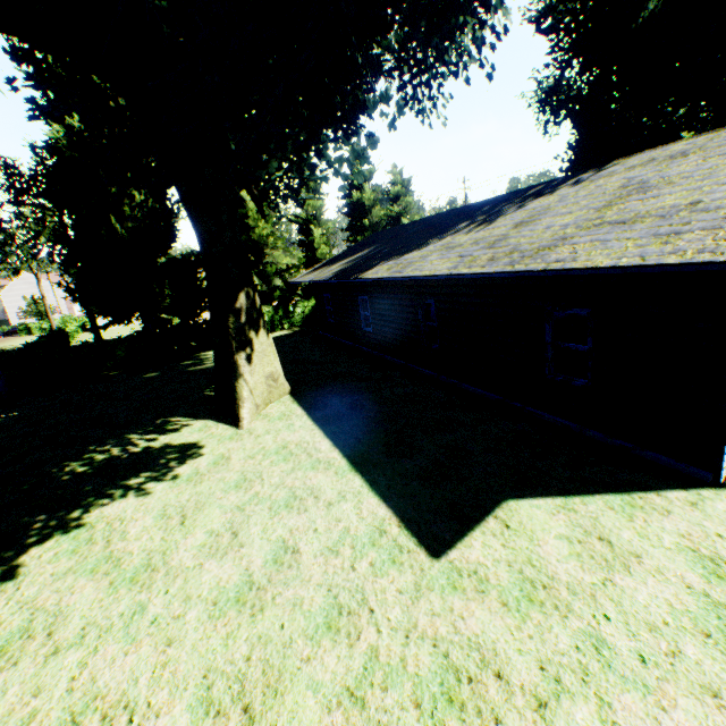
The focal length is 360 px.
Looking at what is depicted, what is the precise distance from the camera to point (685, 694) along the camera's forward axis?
10.7 feet

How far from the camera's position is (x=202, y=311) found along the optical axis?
28.2 m

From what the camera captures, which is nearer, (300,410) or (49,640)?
(49,640)

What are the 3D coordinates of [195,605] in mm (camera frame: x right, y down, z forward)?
(-2276, 3294, 4938)

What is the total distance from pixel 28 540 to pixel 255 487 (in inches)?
166

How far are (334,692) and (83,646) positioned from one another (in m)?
3.37

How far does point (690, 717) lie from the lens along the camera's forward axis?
3.12 m

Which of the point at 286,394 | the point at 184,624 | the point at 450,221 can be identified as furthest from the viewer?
the point at 450,221

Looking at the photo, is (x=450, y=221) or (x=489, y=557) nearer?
(x=489, y=557)

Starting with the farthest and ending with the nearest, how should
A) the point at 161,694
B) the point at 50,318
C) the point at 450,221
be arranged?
the point at 50,318
the point at 450,221
the point at 161,694

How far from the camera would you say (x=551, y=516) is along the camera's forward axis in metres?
5.56

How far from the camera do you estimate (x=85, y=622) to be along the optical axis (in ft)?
16.2

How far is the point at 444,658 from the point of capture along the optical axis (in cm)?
385

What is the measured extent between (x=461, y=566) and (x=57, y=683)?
5.00m

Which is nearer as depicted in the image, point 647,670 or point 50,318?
point 647,670

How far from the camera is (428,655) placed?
12.8 feet

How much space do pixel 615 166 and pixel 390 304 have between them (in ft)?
25.5

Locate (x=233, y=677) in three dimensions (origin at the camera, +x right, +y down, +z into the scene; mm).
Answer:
(-1419, 3438, 3965)

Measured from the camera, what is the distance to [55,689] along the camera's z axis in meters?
4.12

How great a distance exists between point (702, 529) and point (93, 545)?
9.60m

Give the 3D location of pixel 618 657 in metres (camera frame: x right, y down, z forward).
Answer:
(2.56, 2.94, 3.63)

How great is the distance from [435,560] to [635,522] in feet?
9.72

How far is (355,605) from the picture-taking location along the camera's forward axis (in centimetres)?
459
